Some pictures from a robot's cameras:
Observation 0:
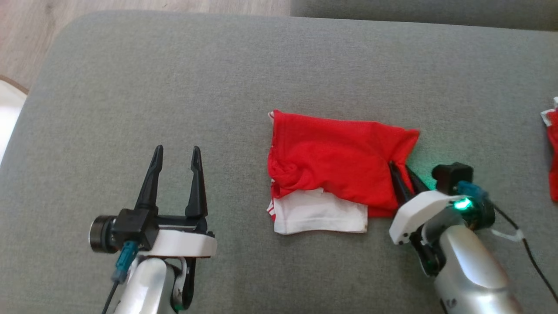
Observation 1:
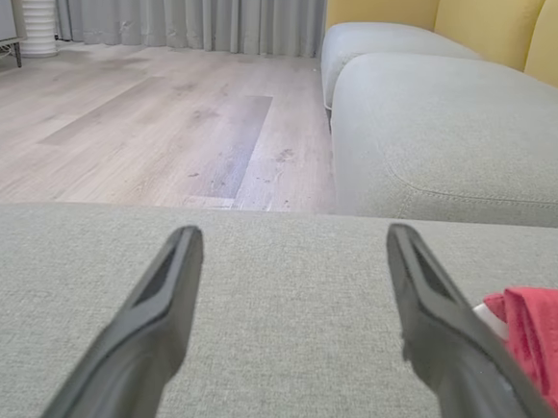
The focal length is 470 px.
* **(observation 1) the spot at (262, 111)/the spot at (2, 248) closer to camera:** the spot at (2, 248)
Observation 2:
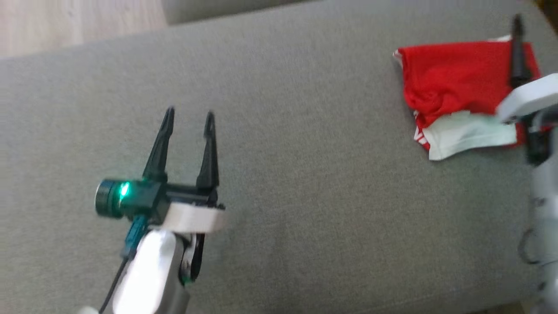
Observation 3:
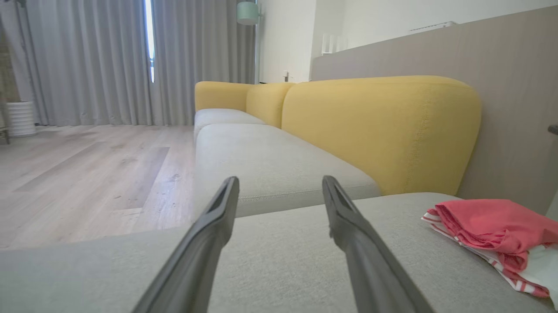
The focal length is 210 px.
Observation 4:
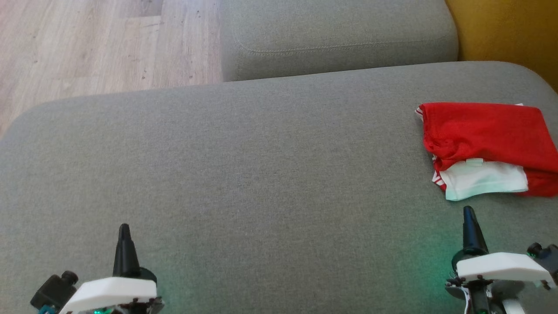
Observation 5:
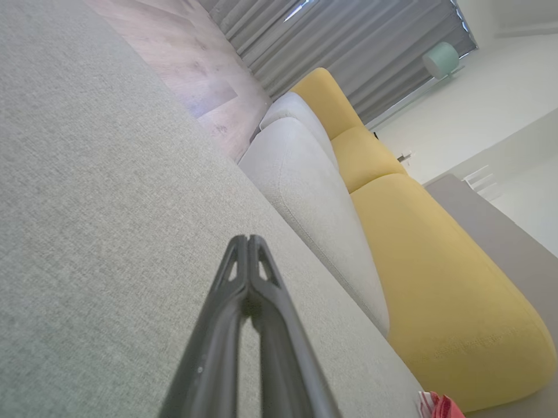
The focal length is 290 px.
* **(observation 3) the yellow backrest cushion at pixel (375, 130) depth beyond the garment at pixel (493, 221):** 0.5 metres
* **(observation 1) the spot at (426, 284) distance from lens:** 0.1 metres
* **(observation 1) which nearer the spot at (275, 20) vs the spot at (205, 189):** the spot at (205, 189)
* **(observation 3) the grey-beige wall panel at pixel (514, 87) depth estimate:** 0.6 metres
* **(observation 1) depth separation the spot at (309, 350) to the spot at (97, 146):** 1.3 metres
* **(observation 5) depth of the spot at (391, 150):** 2.6 metres
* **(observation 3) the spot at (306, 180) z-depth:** 0.6 metres
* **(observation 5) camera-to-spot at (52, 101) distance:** 0.2 metres
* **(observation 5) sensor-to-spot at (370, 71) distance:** 3.4 metres
